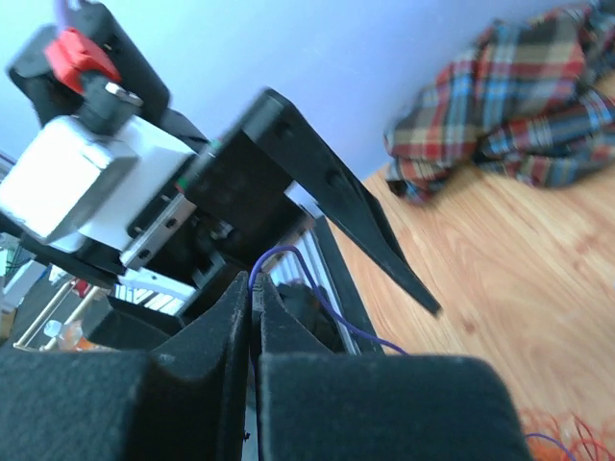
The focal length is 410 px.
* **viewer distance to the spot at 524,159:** 591mm
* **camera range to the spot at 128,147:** 156mm
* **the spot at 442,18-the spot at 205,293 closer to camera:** the spot at 205,293
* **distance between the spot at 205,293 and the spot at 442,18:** 641mm
